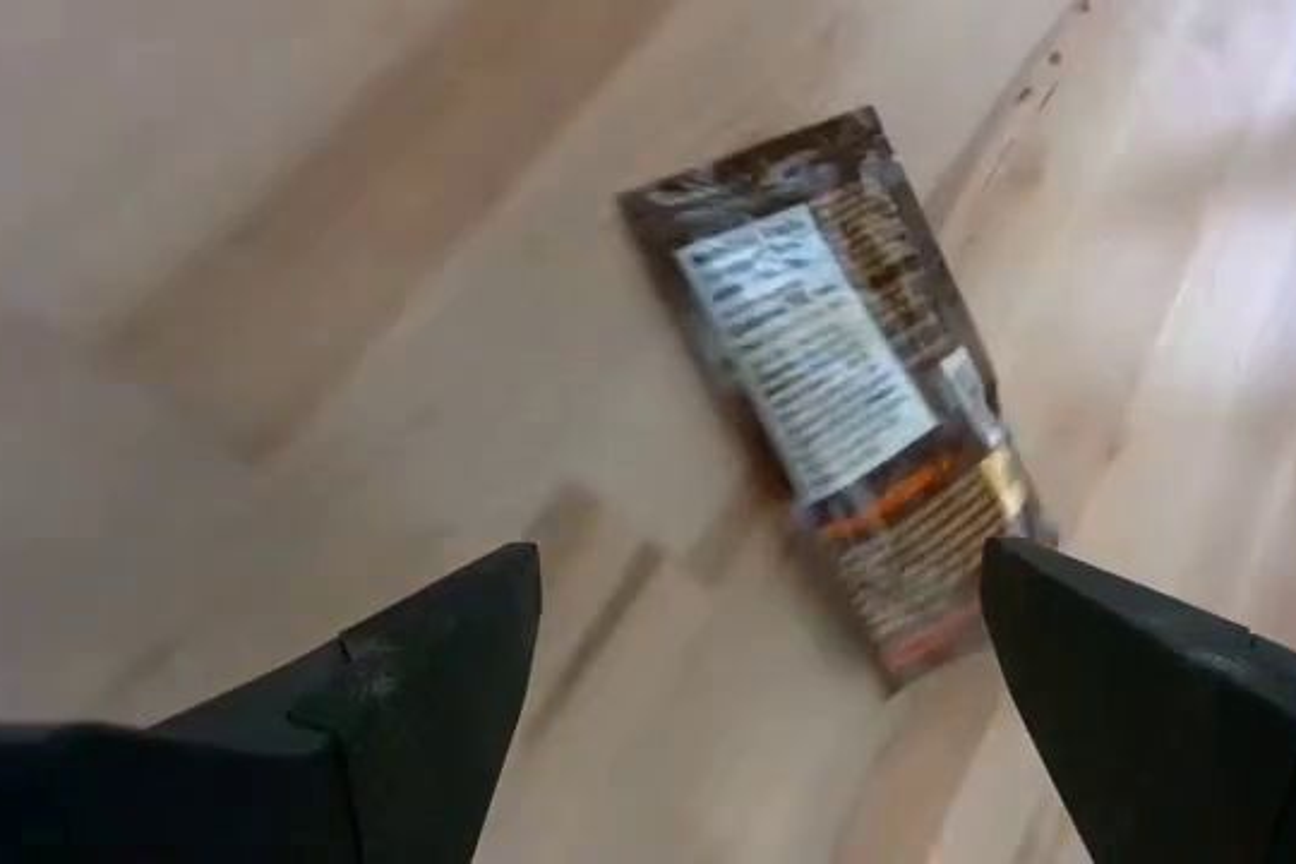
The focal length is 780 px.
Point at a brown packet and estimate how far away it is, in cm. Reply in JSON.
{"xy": [783, 231], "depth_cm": 18.5}
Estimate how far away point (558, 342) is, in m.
0.16
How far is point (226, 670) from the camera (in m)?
0.13
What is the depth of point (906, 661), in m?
0.18
